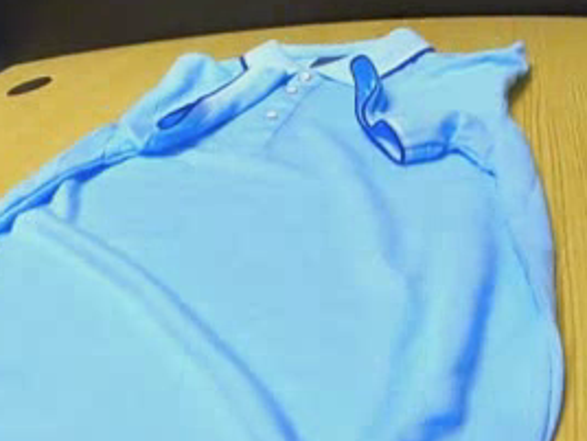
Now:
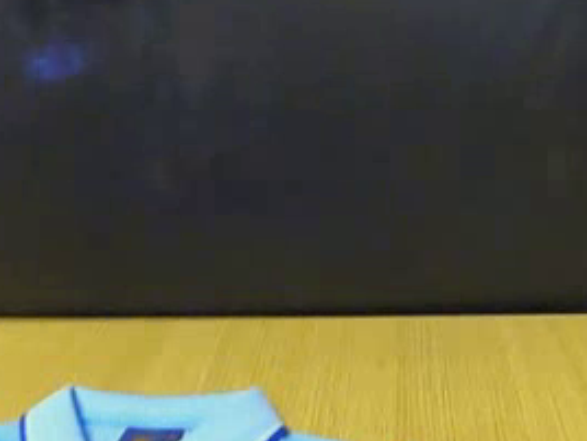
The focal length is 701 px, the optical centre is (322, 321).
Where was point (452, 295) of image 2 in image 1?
[550, 8]
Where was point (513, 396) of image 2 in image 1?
out of view
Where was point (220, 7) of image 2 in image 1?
out of view
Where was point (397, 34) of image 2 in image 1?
out of view
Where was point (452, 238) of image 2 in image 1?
out of view
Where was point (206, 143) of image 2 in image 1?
out of view
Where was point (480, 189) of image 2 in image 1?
out of view
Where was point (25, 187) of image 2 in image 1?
out of view
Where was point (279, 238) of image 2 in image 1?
out of view
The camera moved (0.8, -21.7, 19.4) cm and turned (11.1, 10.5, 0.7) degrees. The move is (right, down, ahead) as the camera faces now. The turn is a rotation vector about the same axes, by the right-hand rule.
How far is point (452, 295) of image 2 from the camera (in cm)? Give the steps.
Match in image 1: (550, 8)
Lens distortion: too large to triangulate
Estimated depth ≈ 54.1 cm
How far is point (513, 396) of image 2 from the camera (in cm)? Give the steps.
Match in image 1: out of view, so can't triangulate
Estimated depth ≈ 43.4 cm
